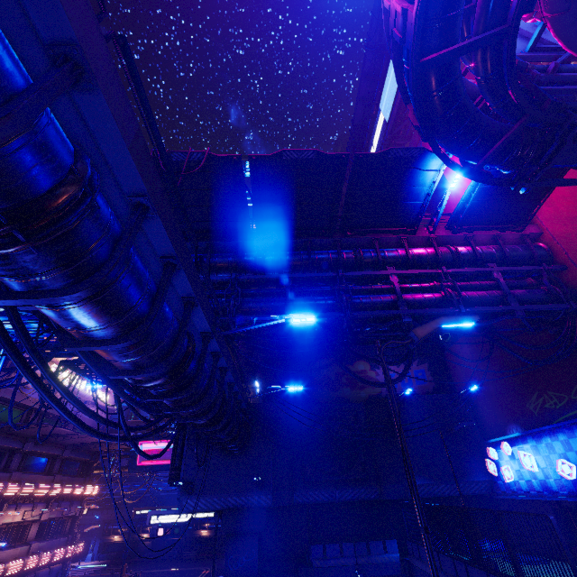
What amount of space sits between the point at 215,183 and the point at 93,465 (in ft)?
115

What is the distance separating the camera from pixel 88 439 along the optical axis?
26.1 m

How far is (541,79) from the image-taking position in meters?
9.88

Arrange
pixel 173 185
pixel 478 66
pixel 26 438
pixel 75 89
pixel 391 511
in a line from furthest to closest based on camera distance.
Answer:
1. pixel 26 438
2. pixel 391 511
3. pixel 478 66
4. pixel 173 185
5. pixel 75 89

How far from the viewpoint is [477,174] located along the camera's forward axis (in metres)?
9.88

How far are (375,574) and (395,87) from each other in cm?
3856

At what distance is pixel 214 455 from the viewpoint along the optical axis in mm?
19188

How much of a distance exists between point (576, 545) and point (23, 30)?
83.8ft

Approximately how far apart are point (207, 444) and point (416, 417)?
1443 centimetres

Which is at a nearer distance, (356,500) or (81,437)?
(356,500)

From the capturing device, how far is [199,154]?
37.3ft

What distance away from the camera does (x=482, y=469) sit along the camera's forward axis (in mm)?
18906

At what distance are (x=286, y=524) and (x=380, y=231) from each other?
1953 centimetres

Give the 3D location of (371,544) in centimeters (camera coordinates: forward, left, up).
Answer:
(1702, -492, -1513)

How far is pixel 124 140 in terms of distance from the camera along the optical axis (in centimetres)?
405

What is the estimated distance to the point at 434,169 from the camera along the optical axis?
1245cm

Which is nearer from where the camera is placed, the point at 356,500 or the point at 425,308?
the point at 425,308

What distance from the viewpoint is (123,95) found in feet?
13.3

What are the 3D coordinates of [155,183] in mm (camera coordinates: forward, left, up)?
(5043, 2324, 1836)

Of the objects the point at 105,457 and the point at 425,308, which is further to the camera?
the point at 105,457

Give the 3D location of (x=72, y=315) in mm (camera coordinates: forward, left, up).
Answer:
(4430, 3315, -422)

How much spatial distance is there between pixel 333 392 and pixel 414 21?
2287 cm

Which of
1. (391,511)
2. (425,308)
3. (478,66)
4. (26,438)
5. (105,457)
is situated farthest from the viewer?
(105,457)
